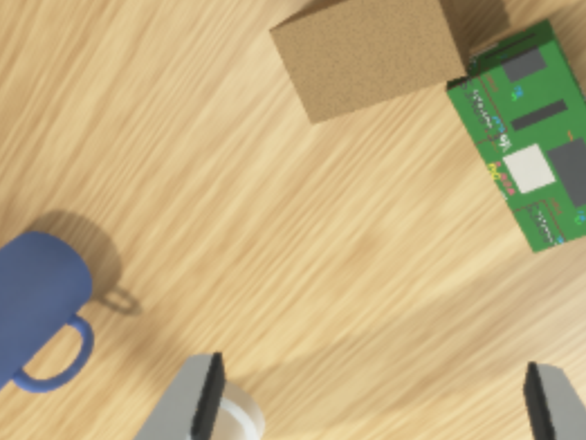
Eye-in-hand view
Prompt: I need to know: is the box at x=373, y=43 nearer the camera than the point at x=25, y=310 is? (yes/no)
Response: Yes

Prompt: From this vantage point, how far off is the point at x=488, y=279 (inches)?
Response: It's 17.8 inches away.

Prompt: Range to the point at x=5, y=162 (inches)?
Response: Roughly 21.3 inches.

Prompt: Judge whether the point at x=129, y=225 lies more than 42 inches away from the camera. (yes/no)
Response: No

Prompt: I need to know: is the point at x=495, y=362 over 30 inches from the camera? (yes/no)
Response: No

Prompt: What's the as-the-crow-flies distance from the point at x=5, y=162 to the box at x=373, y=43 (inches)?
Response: ~14.0 inches

